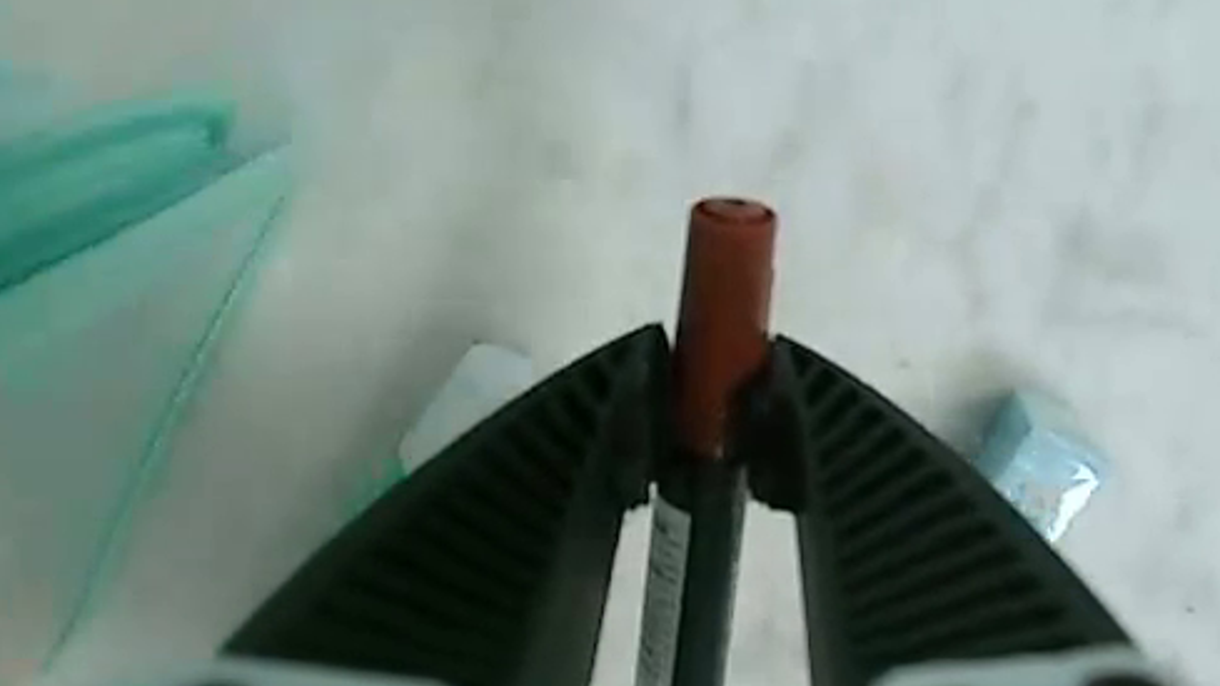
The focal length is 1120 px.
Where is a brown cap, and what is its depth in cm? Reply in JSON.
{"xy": [727, 268], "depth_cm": 12.7}
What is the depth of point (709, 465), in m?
0.13
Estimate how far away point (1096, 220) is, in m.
0.18
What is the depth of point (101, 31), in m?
0.18
